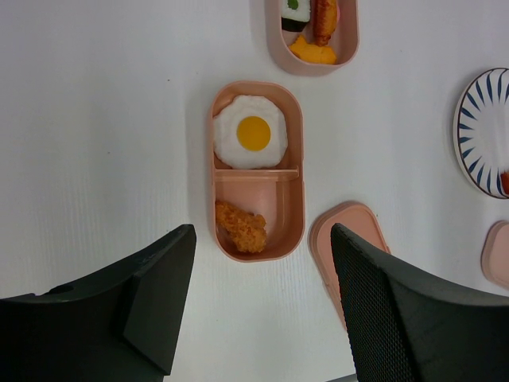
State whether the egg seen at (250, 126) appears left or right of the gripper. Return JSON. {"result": "left"}
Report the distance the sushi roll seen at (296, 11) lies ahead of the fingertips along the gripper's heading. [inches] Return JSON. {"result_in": 12.0}
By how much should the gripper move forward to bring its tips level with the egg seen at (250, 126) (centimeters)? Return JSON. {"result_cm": 20.0}
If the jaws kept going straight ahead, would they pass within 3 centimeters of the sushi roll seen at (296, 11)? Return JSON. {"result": false}
